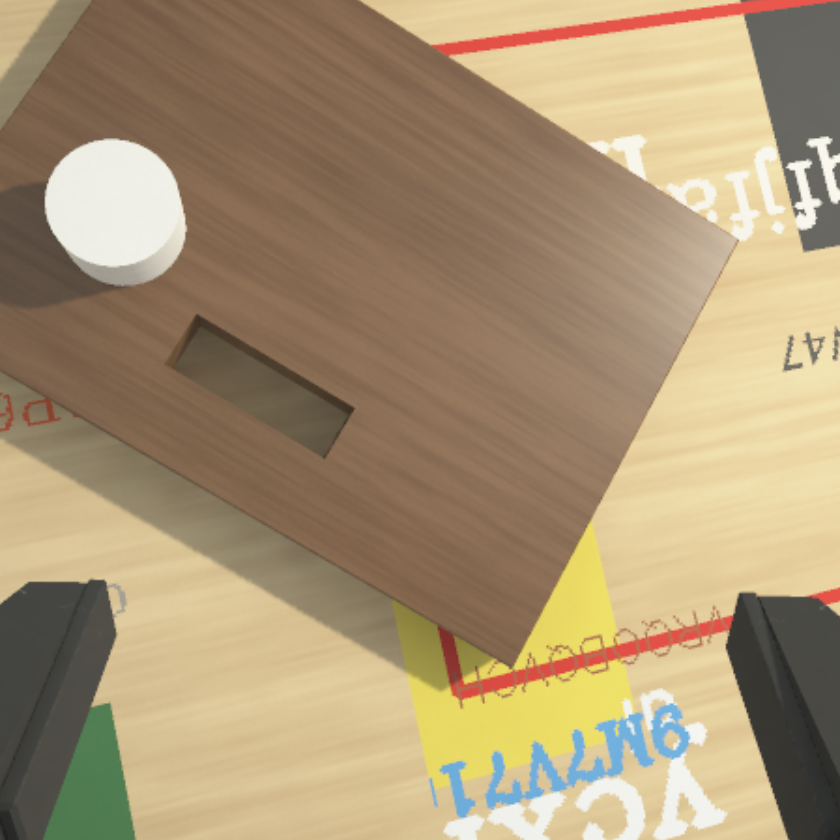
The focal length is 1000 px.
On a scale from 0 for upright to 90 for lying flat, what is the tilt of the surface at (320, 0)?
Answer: 90°.
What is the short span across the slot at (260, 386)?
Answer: 13 mm.
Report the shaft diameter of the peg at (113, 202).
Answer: 26 mm.
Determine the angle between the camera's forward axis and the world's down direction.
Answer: 11°.
